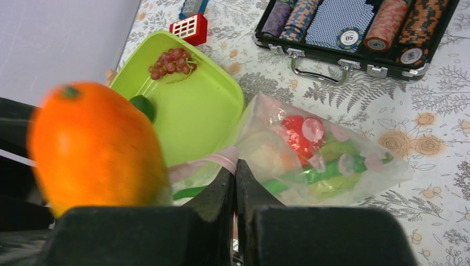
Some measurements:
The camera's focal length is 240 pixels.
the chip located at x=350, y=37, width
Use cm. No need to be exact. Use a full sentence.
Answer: The physical width of the chip located at x=350, y=37 comes out to 4 cm.
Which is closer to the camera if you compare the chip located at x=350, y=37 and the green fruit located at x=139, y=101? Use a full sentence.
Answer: Measured from the camera, the closer of the chip located at x=350, y=37 and the green fruit located at x=139, y=101 is the chip.
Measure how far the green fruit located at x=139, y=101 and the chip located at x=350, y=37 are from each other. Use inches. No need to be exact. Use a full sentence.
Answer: The chip located at x=350, y=37 lies at a distance from the green fruit located at x=139, y=101 of about 18 in.
